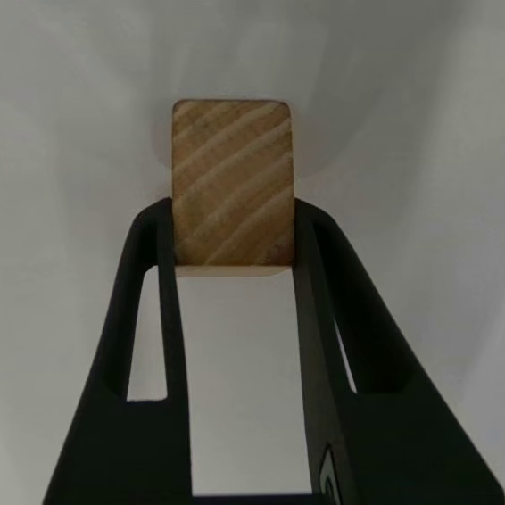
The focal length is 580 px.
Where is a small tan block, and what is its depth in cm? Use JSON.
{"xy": [231, 179], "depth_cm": 11.5}
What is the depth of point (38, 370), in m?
0.178
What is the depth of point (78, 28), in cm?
11.3
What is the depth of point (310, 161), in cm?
12.8
